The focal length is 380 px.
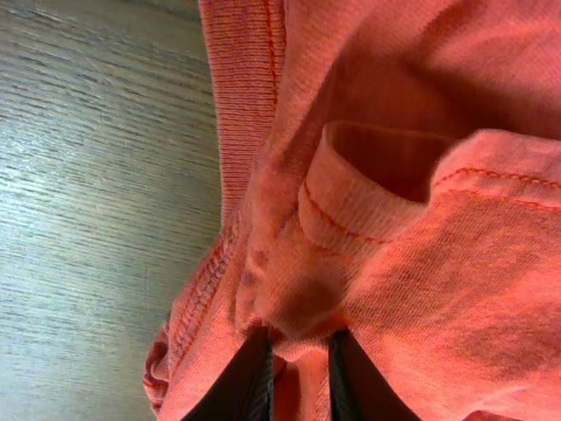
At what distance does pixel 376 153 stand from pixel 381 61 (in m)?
0.021

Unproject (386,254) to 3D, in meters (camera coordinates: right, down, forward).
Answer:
(0.030, 0.012, 0.107)

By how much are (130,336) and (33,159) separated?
3.33 inches

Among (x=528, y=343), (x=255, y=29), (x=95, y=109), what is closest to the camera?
(x=255, y=29)

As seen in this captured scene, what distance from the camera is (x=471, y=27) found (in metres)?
0.081

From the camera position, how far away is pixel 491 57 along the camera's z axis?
85mm

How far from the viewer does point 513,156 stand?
95 mm

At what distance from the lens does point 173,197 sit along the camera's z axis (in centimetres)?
12.1

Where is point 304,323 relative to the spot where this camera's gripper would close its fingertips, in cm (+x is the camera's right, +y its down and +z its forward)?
(0.1, -0.5, 0.3)

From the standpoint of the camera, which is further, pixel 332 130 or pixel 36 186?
pixel 36 186

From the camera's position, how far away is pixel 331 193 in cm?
8.7

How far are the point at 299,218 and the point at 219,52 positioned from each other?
0.143 feet

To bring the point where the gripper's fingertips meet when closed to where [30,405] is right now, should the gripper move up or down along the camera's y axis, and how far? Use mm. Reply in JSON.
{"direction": "down", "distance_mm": 68}

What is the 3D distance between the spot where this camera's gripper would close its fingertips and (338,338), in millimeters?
16

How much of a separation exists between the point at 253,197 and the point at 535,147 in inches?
2.92

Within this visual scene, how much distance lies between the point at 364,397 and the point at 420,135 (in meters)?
0.061

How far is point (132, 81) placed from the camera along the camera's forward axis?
100 millimetres

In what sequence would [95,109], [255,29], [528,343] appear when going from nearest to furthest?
[255,29], [95,109], [528,343]

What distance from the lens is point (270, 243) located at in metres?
0.098

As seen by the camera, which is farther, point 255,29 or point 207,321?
point 207,321

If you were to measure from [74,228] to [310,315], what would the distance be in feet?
0.281

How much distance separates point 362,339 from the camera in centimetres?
11.9

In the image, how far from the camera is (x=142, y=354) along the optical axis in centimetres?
17.3

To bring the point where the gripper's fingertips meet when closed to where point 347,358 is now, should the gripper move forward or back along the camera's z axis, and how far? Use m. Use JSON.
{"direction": "back", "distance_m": 0.021}

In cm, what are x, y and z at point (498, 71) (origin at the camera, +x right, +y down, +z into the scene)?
(5.2, -3.3, 8.7)

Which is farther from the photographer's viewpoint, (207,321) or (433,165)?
(207,321)

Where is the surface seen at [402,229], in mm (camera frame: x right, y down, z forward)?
(30, 5, 92)
